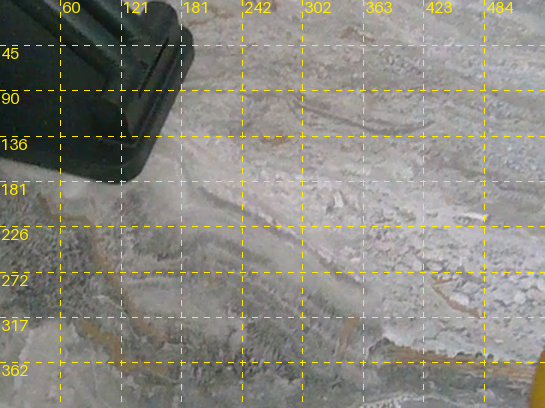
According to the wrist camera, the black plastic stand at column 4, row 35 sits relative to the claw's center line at 2.5 cm up.
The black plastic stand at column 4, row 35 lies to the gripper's left.
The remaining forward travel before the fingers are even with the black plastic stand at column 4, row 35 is 14.1 cm.
